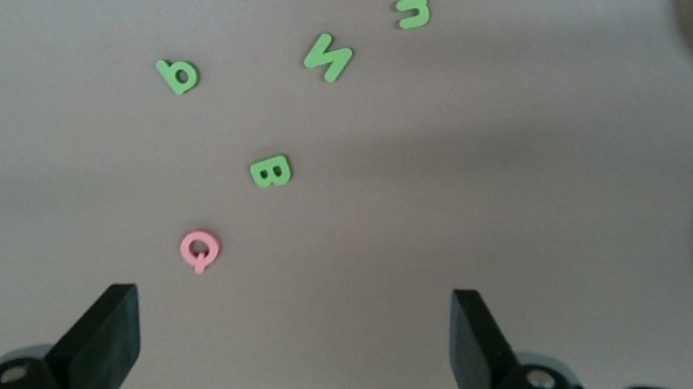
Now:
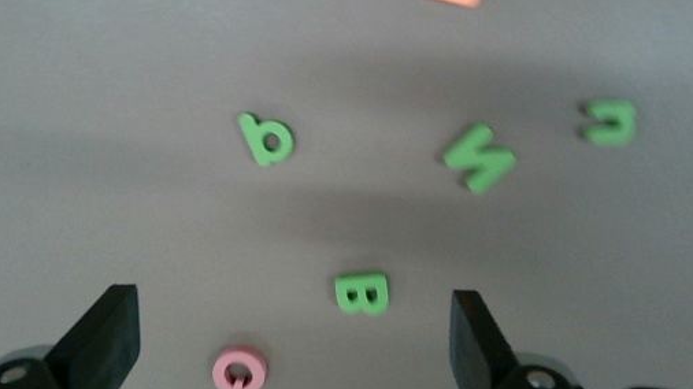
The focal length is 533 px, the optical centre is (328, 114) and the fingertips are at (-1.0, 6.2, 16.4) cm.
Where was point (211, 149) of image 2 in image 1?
[142, 91]
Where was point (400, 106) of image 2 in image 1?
[265, 32]
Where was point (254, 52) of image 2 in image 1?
[156, 16]
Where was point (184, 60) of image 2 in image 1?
[109, 32]
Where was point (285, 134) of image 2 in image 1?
[190, 69]
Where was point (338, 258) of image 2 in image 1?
[249, 149]
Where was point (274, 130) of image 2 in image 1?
[182, 67]
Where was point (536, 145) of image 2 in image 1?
[365, 39]
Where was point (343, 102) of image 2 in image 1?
[225, 37]
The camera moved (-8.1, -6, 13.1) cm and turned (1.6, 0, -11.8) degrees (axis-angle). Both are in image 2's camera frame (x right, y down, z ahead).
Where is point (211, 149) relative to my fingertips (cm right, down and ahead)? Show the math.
Match in image 1: (142, 91)
Lens distortion: small
Corrected for the turn = (142, 91) rotated by (-1.6, 0, 11.8) degrees = (149, 68)
Shift in y = 68 - 149 = -81 px
Pixels from centre = 68 - 114 = -46 px
Depth = (focal length * move down - pixels from centre * move ahead) / shift = (533 * (-6) - (-46) * 13.1) / (-81) = (-3198 - (-602.6)) / (-81) = -2595.4 / (-81) = 32.0 cm
Right of the camera = (x - centre x) * depth / focal length = (211 - 328) * 32.0 / 533 = -7.0 cm
Down from the camera = (y - centre y) * depth / focal length = (149 - 114) * 32.0 / 533 = 2.1 cm
From the fingertips = (right, down, depth) - fingertips = (-7.0, 2.1, 32.0) - (-1.0, 6.2, 16.4) = (-6.0, -4.1, 15.6) cm
Is that point where the fingertips would close? no
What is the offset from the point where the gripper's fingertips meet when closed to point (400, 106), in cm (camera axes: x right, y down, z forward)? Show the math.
Match in image 1: (265, 32)
Lens distortion: small
Corrected for the turn = (265, 32) rotated by (-1.6, 0, 11.8) degrees = (282, 36)
Shift in x = 282 - 400 = -118 px
Pixels from centre = 282 - 328 = -46 px
Depth = (focal length * move right - pixels from centre * move ahead) / shift = (533 * (-8.1) - (-46) * 13.1) / (-118) = (-4317.3 - (-602.6)) / (-118) = -3714.7 / (-118) = 31.5 cm
Right of the camera = (x - centre x) * depth / focal length = (400 - 328) * 31.5 / 533 = 4.3 cm
Down from the camera = (y - centre y) * depth / focal length = (106 - 114) * 31.5 / 533 = -0.5 cm
From the fingertips = (right, down, depth) - fingertips = (4.3, -0.5, 31.5) - (-1.0, 6.2, 16.4) = (5.3, -6.7, 15.1) cm
Is that point where the fingertips would close? no
